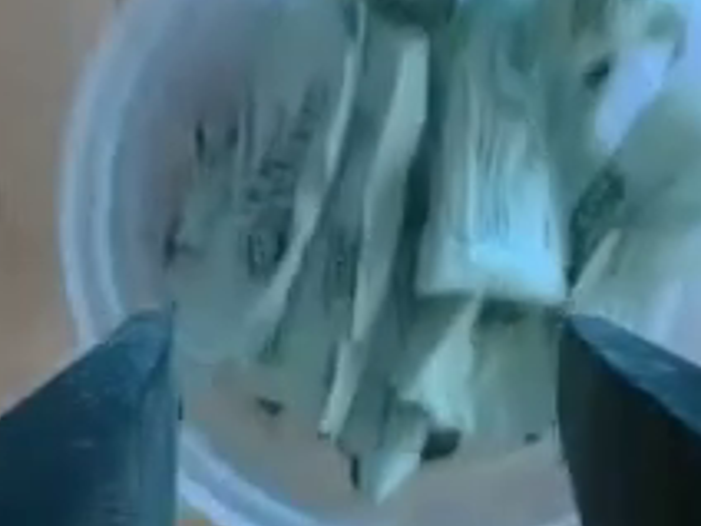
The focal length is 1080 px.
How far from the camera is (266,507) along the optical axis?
0.493 ft

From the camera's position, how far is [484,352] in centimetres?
15.2

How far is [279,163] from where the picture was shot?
14.7 centimetres

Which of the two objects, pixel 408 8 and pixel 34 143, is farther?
pixel 34 143

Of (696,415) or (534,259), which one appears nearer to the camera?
(696,415)

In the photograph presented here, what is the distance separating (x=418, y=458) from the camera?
0.155 meters

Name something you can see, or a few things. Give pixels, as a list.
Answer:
- clear cup (438, 203)

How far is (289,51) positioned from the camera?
0.147m

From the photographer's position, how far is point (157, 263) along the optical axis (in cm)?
15.1

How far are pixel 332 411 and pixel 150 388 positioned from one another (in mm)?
62

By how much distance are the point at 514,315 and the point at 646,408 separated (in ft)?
0.210

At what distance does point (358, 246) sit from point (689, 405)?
0.066m

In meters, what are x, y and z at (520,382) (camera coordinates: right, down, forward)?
(0.024, 0.016, 0.154)

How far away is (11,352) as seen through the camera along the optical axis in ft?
0.750

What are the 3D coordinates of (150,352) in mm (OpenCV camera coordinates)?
(-18, 8, 97)

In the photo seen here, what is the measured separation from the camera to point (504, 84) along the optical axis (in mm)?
143

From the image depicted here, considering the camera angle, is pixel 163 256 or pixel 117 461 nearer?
pixel 117 461
